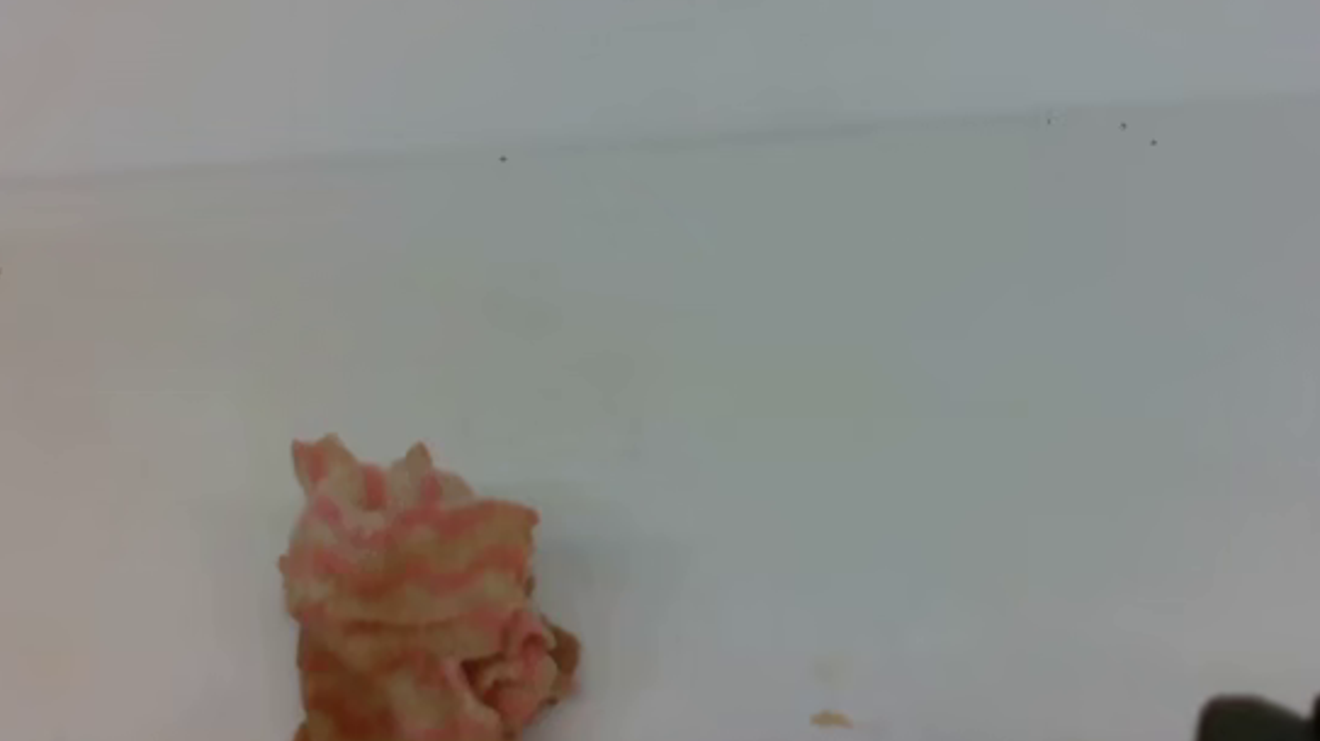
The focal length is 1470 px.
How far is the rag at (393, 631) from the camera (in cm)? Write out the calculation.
Actual size ≈ 6.0 cm
Opposite edges: (297, 638), (549, 622)
Size in pixels = sqrt((549 - 297)^2 + (638 - 622)^2) = 253 px
Depth = focal length * actual size / size in pixels = 1470 * 6.0 / 253 = 34.9 cm
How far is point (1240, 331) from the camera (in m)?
0.470
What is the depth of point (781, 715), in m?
0.366
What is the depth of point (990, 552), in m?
0.405
